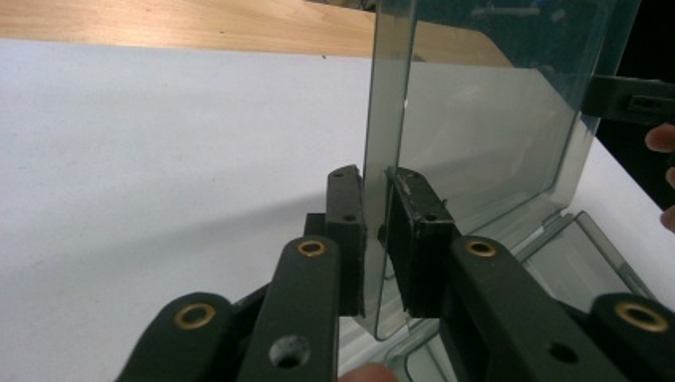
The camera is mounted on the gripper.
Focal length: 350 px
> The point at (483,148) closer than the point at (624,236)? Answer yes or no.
yes
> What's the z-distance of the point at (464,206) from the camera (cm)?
18.4
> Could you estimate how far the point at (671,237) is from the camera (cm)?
39.5
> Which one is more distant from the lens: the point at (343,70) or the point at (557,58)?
point at (343,70)
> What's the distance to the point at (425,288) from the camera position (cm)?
8.2
